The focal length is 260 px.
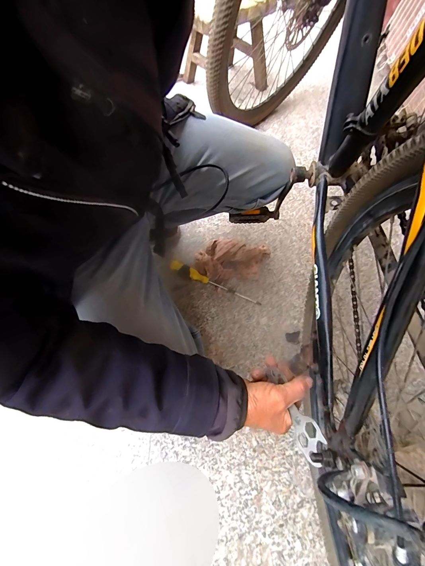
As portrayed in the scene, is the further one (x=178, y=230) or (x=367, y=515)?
(x=178, y=230)

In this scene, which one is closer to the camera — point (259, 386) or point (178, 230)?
point (259, 386)

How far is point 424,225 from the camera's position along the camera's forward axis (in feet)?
0.536

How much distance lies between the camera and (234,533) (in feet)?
1.528

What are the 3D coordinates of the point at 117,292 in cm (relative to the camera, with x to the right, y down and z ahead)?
(-15.2, 1.5, 41.3)

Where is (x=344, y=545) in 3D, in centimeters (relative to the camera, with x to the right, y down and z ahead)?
(20.5, 40.7, 40.2)

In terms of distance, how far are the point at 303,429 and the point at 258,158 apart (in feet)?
1.436

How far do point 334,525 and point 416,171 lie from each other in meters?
0.532

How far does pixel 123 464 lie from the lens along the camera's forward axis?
1.653 feet

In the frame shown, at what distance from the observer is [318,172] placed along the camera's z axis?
0.447 meters

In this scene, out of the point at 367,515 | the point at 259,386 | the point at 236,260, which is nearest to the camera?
the point at 367,515

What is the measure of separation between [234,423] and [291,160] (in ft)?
1.540

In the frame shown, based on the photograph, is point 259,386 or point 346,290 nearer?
point 259,386

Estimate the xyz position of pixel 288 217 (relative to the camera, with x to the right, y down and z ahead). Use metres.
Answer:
(0.230, -0.199, 0.784)

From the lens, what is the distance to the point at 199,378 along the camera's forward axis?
0.313 metres

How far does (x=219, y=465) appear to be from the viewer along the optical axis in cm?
51.0

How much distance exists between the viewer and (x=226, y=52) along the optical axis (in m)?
0.559

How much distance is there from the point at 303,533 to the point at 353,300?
17.06 inches

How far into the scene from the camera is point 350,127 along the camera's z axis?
1.109 feet

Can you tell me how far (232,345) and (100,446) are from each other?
1.107 ft

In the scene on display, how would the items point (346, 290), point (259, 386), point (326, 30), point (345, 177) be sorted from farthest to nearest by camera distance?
point (326, 30)
point (346, 290)
point (345, 177)
point (259, 386)

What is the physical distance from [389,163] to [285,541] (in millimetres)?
619

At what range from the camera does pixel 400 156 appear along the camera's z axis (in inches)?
9.60
